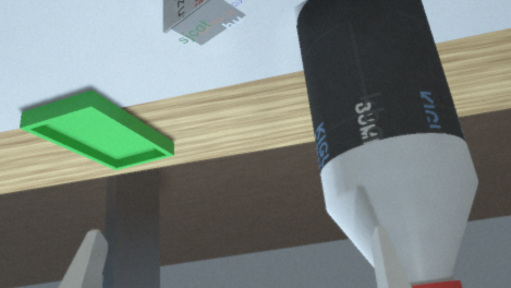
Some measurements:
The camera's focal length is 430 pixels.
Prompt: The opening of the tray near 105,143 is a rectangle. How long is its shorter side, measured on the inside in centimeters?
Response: 5.0

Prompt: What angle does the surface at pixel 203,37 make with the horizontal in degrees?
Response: 0

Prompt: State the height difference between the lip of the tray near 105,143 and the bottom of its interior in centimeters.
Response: 0.8

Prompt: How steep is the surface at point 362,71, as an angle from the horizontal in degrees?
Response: 90

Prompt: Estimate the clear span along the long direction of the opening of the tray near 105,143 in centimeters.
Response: 9.1

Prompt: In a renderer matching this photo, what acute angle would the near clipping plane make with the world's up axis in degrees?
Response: 23

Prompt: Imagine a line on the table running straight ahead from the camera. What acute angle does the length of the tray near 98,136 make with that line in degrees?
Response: 19

